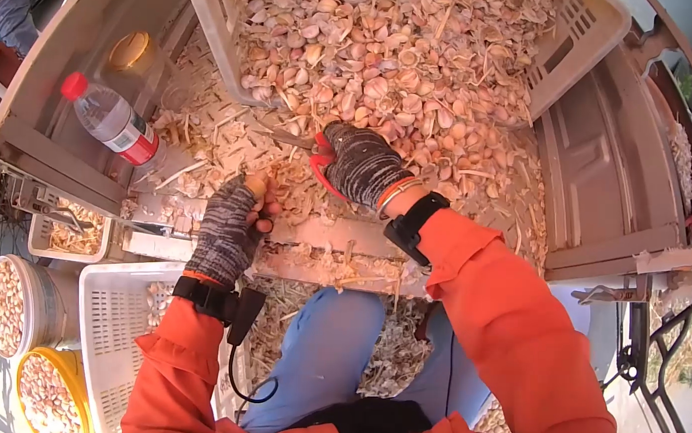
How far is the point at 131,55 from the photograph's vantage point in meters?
0.29

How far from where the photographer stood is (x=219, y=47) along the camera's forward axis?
0.33 meters

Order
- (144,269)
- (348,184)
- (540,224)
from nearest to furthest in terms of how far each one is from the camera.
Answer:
1. (348,184)
2. (540,224)
3. (144,269)

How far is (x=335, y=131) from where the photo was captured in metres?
0.36

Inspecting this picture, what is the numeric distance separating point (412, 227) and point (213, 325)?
0.760ft

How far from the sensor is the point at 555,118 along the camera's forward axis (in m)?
0.49

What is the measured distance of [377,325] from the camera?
0.46 m

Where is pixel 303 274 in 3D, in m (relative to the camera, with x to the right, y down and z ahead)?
(-0.060, 0.081, 0.425)

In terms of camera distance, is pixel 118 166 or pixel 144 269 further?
pixel 144 269

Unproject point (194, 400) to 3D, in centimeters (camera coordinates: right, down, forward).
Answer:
(-14.3, 17.4, 22.6)

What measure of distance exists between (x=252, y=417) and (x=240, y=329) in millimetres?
205

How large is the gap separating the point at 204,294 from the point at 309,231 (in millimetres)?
182

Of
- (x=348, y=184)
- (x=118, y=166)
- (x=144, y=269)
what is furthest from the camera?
(x=144, y=269)

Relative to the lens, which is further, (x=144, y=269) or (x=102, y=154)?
(x=144, y=269)

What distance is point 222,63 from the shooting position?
35.8 cm

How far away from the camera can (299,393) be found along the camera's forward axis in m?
0.38

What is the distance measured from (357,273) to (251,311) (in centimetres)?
16.2

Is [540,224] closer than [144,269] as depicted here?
Yes

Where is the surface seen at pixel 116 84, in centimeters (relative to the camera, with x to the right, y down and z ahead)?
(-37.1, -23.8, 37.0)

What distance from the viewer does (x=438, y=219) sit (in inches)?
11.76

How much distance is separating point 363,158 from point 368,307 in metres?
0.23

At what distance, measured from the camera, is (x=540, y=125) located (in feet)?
1.71

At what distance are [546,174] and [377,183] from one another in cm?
38.8
